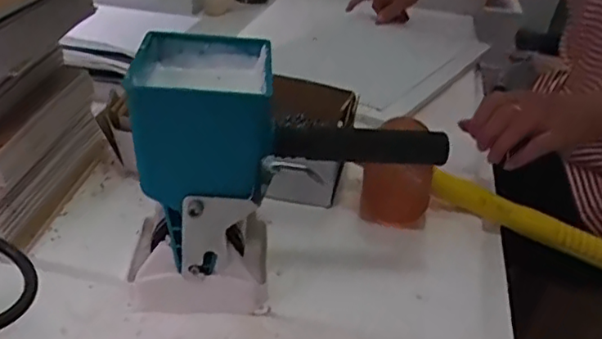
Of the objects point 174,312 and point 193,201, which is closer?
point 193,201

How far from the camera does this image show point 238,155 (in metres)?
0.406

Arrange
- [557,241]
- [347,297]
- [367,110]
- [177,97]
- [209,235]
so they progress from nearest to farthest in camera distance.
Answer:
[177,97] → [209,235] → [347,297] → [557,241] → [367,110]

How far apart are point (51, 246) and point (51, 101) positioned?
15.3 centimetres

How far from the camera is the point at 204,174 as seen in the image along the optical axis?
411mm

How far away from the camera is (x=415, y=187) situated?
571mm

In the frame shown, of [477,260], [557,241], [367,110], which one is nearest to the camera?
[477,260]

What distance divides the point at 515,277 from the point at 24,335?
640 mm

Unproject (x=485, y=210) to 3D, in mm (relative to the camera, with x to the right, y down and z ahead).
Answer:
(188, 42, 632)

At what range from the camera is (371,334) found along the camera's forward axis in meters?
0.469

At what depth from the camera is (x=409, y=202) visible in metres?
0.582

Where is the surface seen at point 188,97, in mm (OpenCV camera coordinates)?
(-70, -45, 386)

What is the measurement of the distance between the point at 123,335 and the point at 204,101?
0.183m

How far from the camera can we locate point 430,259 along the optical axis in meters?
0.553

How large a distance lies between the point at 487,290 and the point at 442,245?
56 millimetres

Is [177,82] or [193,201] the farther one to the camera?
[177,82]

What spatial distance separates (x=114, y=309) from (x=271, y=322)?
119 millimetres

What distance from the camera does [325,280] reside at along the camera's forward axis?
517mm

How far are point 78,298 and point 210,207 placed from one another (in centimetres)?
14.3

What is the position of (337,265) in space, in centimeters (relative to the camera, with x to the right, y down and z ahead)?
(3.2, 8.3, 53.9)

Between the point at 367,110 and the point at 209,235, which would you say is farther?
the point at 367,110

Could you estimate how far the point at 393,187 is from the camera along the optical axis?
58.0 centimetres

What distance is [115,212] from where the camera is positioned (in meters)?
0.578
